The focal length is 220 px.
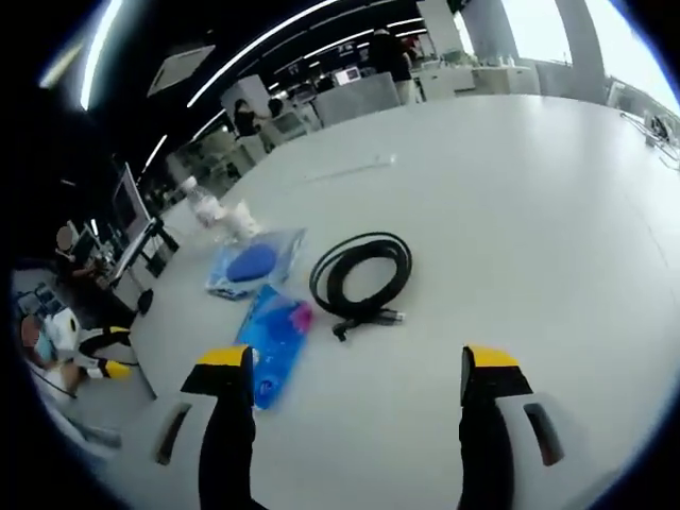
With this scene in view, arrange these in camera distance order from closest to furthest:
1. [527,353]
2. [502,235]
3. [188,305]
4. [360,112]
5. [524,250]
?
[527,353] < [524,250] < [502,235] < [188,305] < [360,112]

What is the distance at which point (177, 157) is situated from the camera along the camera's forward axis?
378.5cm

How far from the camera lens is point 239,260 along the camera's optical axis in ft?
1.178

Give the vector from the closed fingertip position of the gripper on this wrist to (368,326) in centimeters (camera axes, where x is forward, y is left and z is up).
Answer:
(7.9, -0.3, -2.0)

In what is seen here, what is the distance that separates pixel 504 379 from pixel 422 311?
13.3cm

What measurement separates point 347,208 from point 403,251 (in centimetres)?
16.1

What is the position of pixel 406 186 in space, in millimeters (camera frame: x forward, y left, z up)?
(351, -87, 101)

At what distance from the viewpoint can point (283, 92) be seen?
9.803 feet

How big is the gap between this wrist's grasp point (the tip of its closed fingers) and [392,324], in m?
0.076

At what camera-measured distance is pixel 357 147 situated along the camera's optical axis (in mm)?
584

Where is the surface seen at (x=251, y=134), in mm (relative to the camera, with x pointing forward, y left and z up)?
(3158, 1709, 1915)

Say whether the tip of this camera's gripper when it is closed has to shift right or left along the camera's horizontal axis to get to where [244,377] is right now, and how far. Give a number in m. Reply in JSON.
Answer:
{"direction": "left", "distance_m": 0.058}

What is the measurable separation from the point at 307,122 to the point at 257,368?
3262mm

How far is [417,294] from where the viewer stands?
0.692 ft

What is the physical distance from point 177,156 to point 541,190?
603.2cm

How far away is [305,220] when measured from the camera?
1.289 ft

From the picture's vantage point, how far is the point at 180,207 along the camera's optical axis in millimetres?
1697

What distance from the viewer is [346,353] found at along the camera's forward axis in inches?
7.62

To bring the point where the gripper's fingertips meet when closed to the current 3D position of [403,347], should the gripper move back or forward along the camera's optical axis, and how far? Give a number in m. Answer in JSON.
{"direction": "forward", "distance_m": 0.050}

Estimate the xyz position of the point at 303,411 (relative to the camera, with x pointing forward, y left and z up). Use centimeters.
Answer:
(16.2, 4.5, -14.9)

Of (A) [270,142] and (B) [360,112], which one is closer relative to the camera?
(B) [360,112]

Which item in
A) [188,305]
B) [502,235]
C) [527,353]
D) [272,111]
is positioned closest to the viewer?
[527,353]

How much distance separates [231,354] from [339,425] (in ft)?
0.393

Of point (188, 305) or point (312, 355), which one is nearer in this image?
point (312, 355)

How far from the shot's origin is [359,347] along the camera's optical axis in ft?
0.634

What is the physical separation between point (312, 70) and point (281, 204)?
11.452 ft

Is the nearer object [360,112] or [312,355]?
[312,355]
